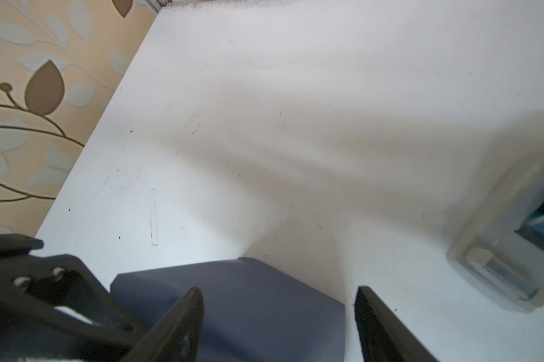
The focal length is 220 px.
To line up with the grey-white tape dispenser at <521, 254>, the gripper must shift right.
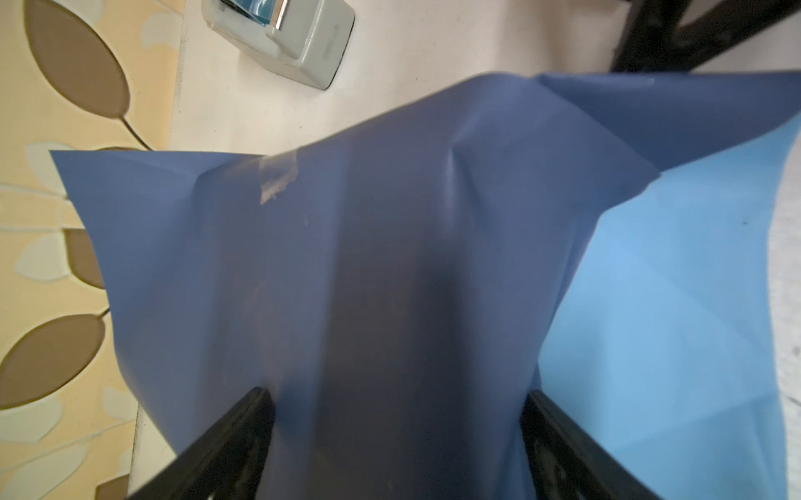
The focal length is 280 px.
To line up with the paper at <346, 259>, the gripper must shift left.
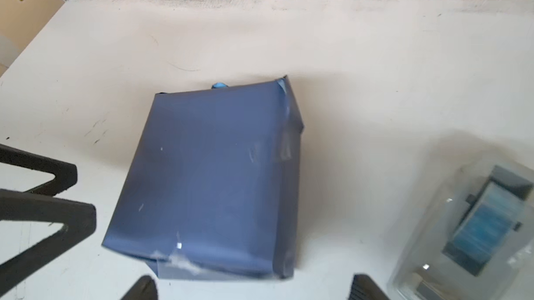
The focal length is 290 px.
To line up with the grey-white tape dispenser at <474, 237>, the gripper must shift right.
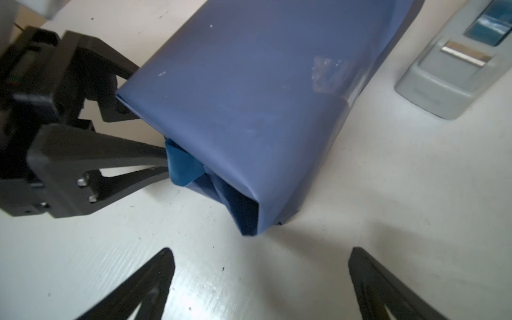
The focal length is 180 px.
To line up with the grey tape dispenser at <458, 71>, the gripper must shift right.
